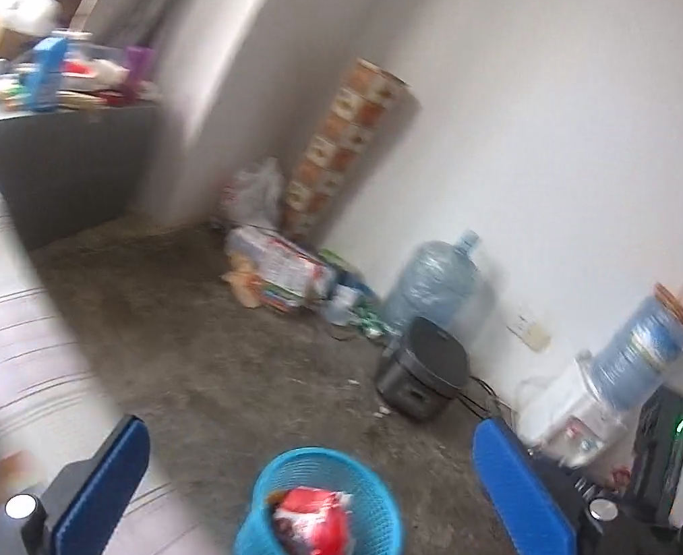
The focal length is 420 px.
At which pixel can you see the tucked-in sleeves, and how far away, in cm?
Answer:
Can't see any tucked-in sleeves.
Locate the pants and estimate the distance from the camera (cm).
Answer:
No pants in this image.
